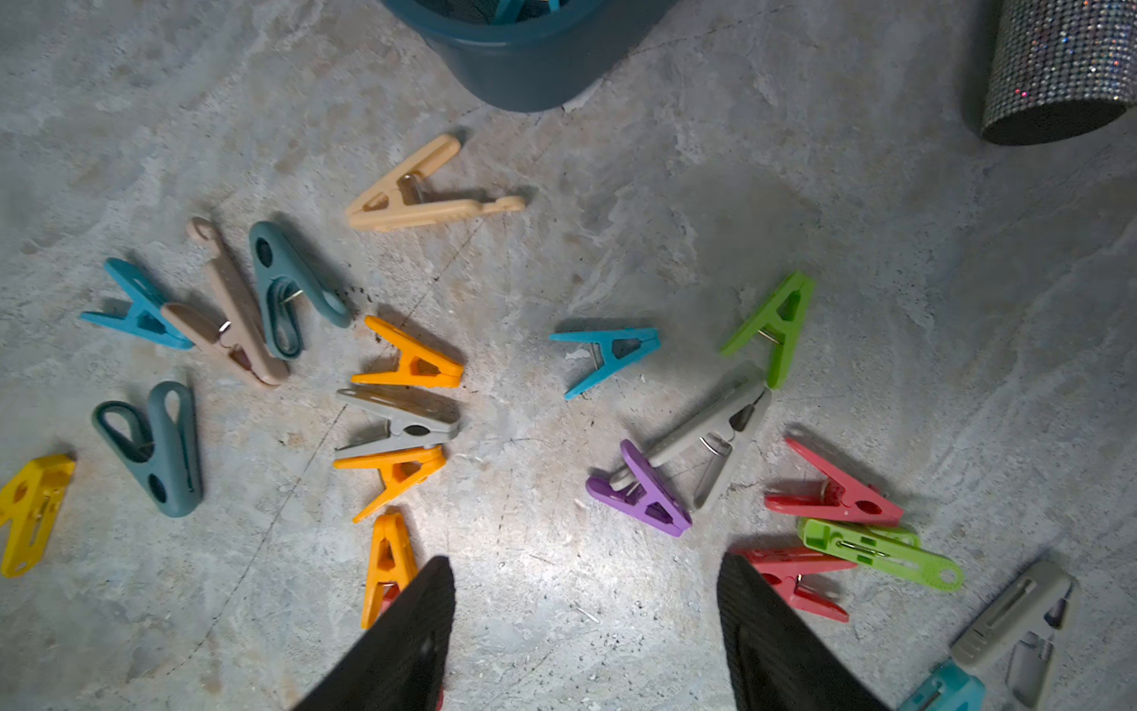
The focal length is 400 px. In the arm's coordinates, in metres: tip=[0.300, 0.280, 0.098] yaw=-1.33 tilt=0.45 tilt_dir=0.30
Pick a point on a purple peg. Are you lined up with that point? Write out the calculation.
Purple peg: at (645, 502)
Spot straight below the gripper: (581, 465)
Offset right in the picture ≈ 0.028 m
Offset up in the picture ≈ -0.011 m
Picture right, in the arm's axes = (cos(yaw), sin(yaw)) = (cos(-1.33), sin(-1.33)) = (0.238, -0.971)
Picture up, in the arm's axes = (-sin(yaw), cos(yaw)) = (0.971, 0.238)
Move = offset right × picture right + offset up × picture up = 0.028 × (0.238, -0.971) + (-0.011) × (0.971, 0.238) = (-0.004, -0.030) m
Goal = tip + move = (0.300, 0.280) + (-0.004, -0.030) = (0.296, 0.250) m
Length of the move = √((-0.004)² + (-0.030)²) = 0.030 m
Lined up (within 0.02 m)? 0.030 ≥ 0.02, so no
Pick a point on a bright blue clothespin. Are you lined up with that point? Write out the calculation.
Bright blue clothespin: at (144, 322)
Spot straight below the gripper: (581, 465)
Offset right in the picture ≈ -0.201 m
Offset up in the picture ≈ 0.062 m
Picture right, in the arm's axes = (cos(yaw), sin(yaw)) = (cos(-1.33), sin(-1.33)) = (0.238, -0.971)
Picture up, in the arm's axes = (-sin(yaw), cos(yaw)) = (0.971, 0.238)
Move = offset right × picture right + offset up × picture up = -0.201 × (0.238, -0.971) + 0.062 × (0.971, 0.238) = (0.012, 0.210) m
Goal = tip + move = (0.300, 0.280) + (0.012, 0.210) = (0.312, 0.490) m
Length of the move = √(0.012² + 0.210²) = 0.210 m
Lined up (within 0.02 m)? 0.210 ≥ 0.02, so no
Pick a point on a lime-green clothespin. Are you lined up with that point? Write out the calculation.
Lime-green clothespin: at (850, 541)
Spot straight below the gripper: (581, 465)
Offset right in the picture ≈ 0.115 m
Offset up in the picture ≈ -0.025 m
Picture right, in the arm's axes = (cos(yaw), sin(yaw)) = (cos(-1.33), sin(-1.33)) = (0.238, -0.971)
Picture up, in the arm's axes = (-sin(yaw), cos(yaw)) = (0.971, 0.238)
Move = offset right × picture right + offset up × picture up = 0.115 × (0.238, -0.971) + (-0.025) × (0.971, 0.238) = (0.003, -0.118) m
Goal = tip + move = (0.300, 0.280) + (0.003, -0.118) = (0.303, 0.162) m
Length of the move = √(0.003² + (-0.118)²) = 0.118 m
Lined up (within 0.02 m)? 0.118 ≥ 0.02, so no
